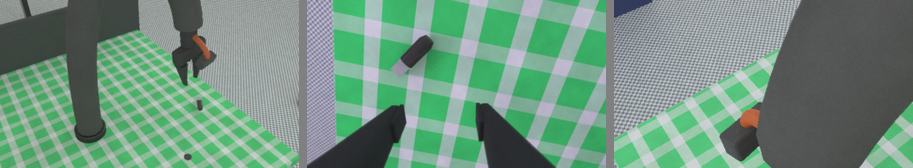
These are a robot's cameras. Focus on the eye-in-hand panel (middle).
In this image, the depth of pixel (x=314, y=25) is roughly 1131 millimeters.
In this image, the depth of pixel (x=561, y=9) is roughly 189 millimeters.
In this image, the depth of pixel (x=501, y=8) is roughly 191 millimeters.
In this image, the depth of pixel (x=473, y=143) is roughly 248 millimeters.
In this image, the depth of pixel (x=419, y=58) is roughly 199 millimeters.
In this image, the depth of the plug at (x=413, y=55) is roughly 196 millimeters.
